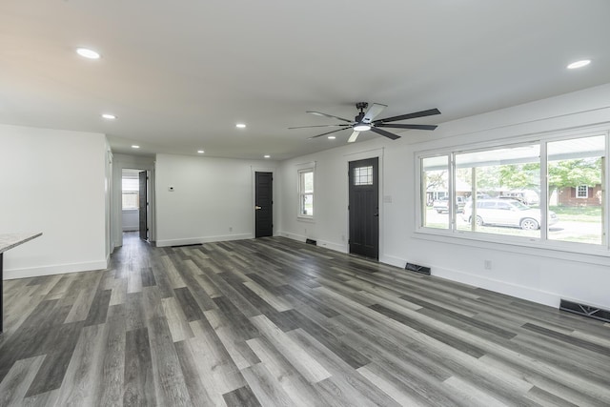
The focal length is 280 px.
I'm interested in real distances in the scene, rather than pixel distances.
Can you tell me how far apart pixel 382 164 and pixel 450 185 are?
1.42 metres

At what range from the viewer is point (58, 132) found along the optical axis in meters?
4.76

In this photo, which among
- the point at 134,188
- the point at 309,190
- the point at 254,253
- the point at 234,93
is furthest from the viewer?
the point at 134,188

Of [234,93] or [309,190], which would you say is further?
[309,190]

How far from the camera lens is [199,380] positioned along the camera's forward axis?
2.01m

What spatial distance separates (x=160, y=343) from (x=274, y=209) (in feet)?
22.5

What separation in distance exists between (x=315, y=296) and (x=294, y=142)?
3461mm

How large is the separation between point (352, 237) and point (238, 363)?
4.45m

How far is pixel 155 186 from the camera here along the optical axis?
7.44 m

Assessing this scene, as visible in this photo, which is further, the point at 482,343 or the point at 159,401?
the point at 482,343

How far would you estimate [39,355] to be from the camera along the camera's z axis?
2346 millimetres

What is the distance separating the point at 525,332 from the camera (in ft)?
9.00

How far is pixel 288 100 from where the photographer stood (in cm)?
333

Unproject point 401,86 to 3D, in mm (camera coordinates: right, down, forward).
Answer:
(1034, -1254, 2955)

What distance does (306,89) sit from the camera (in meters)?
2.99

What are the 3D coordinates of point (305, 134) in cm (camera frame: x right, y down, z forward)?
(1, -129, 519)

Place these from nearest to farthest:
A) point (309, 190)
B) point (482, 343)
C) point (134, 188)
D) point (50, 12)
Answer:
1. point (50, 12)
2. point (482, 343)
3. point (309, 190)
4. point (134, 188)

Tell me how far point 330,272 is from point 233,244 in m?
3.75

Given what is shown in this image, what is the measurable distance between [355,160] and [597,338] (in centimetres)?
456

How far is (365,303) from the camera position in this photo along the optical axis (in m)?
3.45

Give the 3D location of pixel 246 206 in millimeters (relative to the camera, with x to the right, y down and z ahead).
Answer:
(-1838, 90, 8664)

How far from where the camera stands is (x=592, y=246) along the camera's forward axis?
311 centimetres

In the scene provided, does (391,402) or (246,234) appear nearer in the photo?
(391,402)
